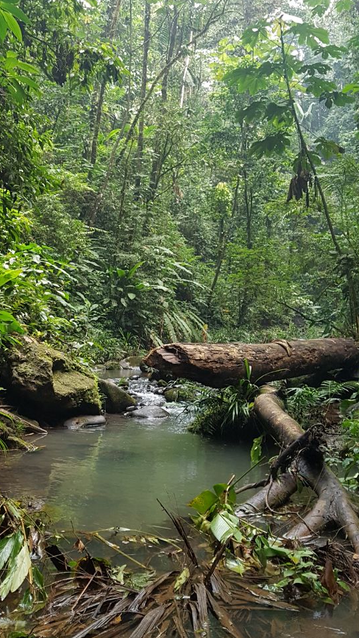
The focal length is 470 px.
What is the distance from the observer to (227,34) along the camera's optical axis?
22134 mm

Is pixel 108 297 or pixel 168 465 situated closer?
pixel 168 465

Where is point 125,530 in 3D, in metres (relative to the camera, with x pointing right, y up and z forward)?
(-0.31, -1.19, 2.79)

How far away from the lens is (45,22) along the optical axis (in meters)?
5.74

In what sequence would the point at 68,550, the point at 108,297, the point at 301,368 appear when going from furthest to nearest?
the point at 108,297 → the point at 301,368 → the point at 68,550

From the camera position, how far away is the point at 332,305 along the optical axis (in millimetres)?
10381

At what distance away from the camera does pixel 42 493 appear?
3.32 metres

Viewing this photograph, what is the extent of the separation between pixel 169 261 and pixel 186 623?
37.1ft

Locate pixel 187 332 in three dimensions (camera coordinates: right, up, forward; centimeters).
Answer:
(20, -33, 1197)

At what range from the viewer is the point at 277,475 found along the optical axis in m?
3.19

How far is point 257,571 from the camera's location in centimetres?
227

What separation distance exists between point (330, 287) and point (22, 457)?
6.26 m

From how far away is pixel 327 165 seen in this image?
29.3 ft

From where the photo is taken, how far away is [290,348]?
19.0 feet

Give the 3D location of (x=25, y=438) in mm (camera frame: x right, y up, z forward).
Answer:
(-1537, -1182, 4842)

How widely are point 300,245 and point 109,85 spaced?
7.95 m

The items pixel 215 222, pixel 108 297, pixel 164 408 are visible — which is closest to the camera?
pixel 164 408

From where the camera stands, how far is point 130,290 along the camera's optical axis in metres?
12.0

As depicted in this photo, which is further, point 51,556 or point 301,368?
point 301,368

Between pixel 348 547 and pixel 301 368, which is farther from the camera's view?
pixel 301 368

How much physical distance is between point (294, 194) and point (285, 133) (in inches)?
54.2

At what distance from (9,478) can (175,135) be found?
11822mm

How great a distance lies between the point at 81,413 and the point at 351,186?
202 inches
